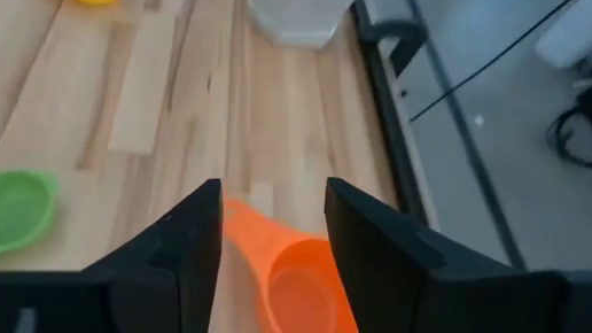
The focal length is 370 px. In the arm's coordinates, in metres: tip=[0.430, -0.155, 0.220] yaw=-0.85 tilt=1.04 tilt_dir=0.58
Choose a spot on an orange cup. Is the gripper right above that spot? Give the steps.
Orange cup: pixel (303, 304)
Going straight down, the gripper lands at: (190, 330)
Error right in the image ≈ 0.090 m
Error up in the image ≈ 0.021 m
Image right, in the arm's axes = (cos(yaw), sin(yaw)) = (cos(-0.85), sin(-0.85)) = (0.660, -0.751)
Image up, in the arm's axes = (-sin(yaw), cos(yaw)) = (0.751, 0.660)
Move = error right · image right + error up · image up = 0.090 · (0.660, -0.751) + 0.021 · (0.751, 0.660) = (0.075, -0.054) m
New position = tip + move = (0.430, -0.155) + (0.075, -0.054) = (0.505, -0.209) m
Length of the move = √(0.075² + (-0.054)²) = 0.092 m
Lined up (within 0.02 m)? 0.092 ≥ 0.02, so no
